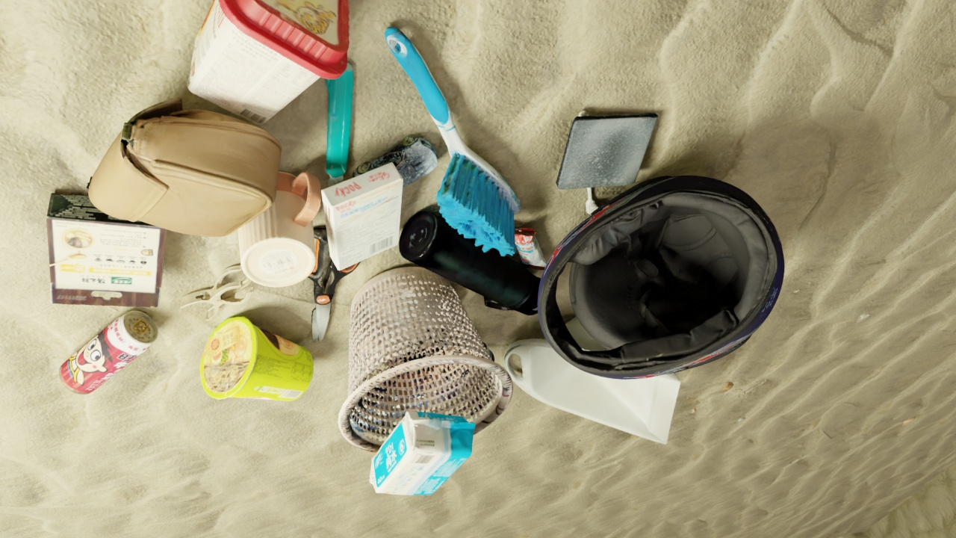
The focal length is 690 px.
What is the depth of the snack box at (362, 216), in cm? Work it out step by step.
Edge pixels: (393, 164), (338, 269)
True size ≈ 13.8 cm
Apparent size = sqrt((393 - 338)^2 + (269 - 164)^2) = 119 px
Distance = focal length * true size / apparent size = 690 * 13.8 / 119 = 80.0 cm
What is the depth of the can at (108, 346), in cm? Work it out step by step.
Edge pixels: (66, 386), (151, 318)
True size ≈ 14.1 cm
Apparent size = sqrt((151 - 66)^2 + (386 - 318)^2) = 109 px
Distance = focal length * true size / apparent size = 690 * 14.1 / 109 = 89.3 cm
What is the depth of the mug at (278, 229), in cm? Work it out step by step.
Edge pixels: (279, 172), (278, 287)
True size ≈ 12.8 cm
Apparent size = sqrt((279 - 278)^2 + (287 - 172)^2) = 115 px
Distance = focal length * true size / apparent size = 690 * 12.8 / 115 = 76.8 cm
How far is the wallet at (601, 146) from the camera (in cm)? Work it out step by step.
Edge pixels: (557, 187), (657, 116)
True size ≈ 15.2 cm
Apparent size = sqrt((657 - 557)^2 + (187 - 116)^2) = 123 px
Distance = focal length * true size / apparent size = 690 * 15.2 / 123 = 85.3 cm
